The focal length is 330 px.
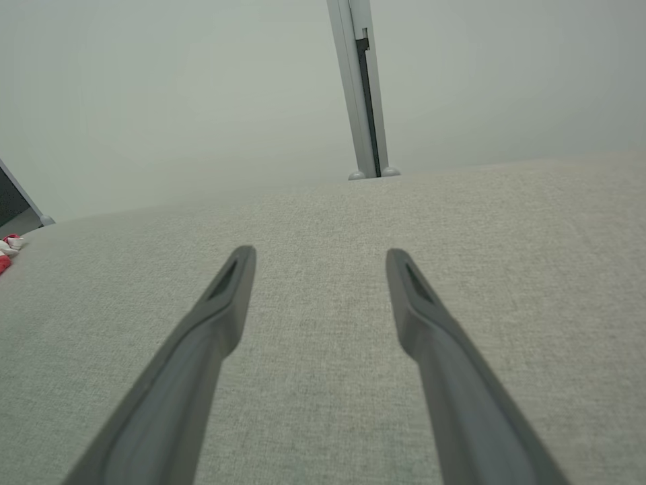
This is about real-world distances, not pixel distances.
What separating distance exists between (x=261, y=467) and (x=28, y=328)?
27.7 cm

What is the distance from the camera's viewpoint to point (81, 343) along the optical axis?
26.1 centimetres

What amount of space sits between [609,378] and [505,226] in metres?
0.135

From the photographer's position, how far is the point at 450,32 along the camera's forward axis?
52.4cm

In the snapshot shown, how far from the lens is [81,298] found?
315 mm

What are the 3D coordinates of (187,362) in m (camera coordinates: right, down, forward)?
(-0.028, 0.024, 0.067)

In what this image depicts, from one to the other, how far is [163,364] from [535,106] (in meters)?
0.690

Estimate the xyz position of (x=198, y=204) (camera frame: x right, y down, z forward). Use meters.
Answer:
(-0.177, -0.054, 0.466)

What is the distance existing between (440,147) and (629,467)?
23.33 inches

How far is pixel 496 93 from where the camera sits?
0.563 m

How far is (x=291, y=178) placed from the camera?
744 mm

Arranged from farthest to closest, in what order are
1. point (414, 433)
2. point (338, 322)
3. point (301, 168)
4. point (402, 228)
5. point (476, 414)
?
1. point (301, 168)
2. point (402, 228)
3. point (338, 322)
4. point (414, 433)
5. point (476, 414)

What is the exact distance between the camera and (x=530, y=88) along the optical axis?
21.50 inches

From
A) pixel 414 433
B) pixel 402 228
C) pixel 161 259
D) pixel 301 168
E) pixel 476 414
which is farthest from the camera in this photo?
pixel 301 168

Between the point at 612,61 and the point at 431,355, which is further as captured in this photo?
the point at 612,61

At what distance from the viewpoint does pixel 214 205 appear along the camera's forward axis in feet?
1.455

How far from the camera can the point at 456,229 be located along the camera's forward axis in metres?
0.274

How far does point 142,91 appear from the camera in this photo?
27.21 inches

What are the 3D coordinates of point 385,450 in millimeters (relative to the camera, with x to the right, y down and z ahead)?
(30, 98, 154)

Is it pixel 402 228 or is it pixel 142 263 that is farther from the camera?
pixel 142 263

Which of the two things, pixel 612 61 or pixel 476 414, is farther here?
pixel 612 61

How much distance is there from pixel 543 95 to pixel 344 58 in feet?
1.150

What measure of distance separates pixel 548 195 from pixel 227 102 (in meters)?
0.603
